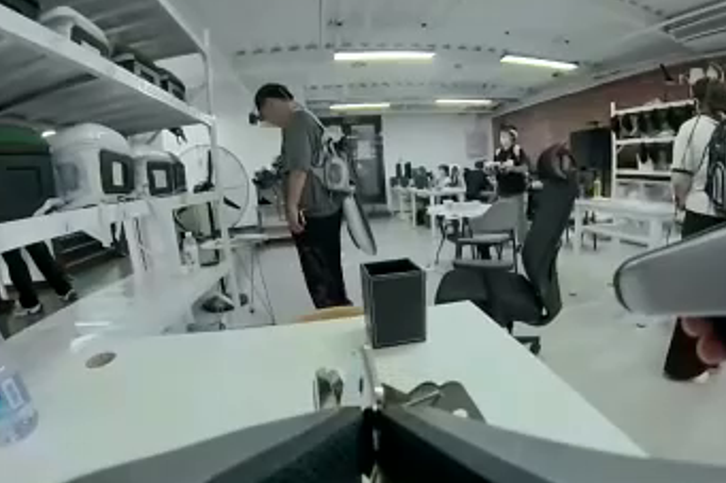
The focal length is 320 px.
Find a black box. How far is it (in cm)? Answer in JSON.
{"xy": [394, 284], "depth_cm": 45.7}
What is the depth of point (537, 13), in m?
2.716
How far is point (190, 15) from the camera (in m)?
2.170
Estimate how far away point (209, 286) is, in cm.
139.7
